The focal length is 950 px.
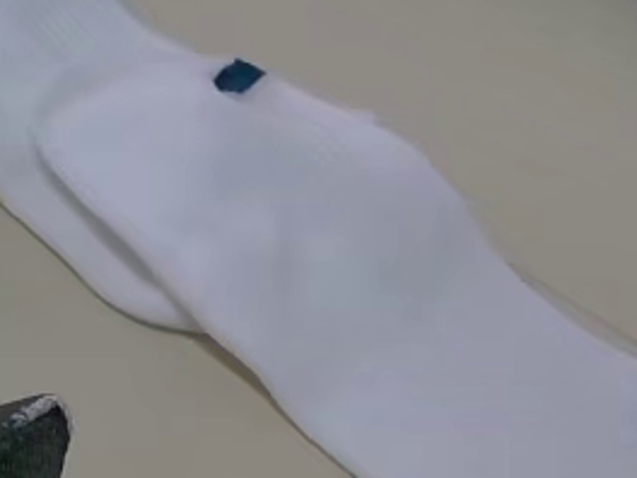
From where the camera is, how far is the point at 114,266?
0.20m

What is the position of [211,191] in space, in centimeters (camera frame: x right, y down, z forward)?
(-2.5, -1.0, 21.9)

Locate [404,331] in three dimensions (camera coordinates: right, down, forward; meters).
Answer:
(0.019, 0.021, 0.216)

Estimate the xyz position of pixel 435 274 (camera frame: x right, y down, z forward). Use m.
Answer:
(0.029, 0.009, 0.236)

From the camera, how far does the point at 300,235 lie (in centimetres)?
22.2

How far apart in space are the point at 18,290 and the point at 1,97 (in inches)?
2.49

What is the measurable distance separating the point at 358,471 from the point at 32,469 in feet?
0.33

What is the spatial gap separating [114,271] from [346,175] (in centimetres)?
6.4

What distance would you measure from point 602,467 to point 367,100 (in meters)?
0.13

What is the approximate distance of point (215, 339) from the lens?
19.4 centimetres

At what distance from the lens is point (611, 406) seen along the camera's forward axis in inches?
8.64

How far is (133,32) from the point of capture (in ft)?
0.88

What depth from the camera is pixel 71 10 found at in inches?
10.11

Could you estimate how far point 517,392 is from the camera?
0.21 m

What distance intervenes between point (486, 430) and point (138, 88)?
0.384ft

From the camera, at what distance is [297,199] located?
0.23 m

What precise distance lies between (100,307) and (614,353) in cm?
12.5

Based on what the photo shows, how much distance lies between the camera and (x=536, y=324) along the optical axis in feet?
0.77
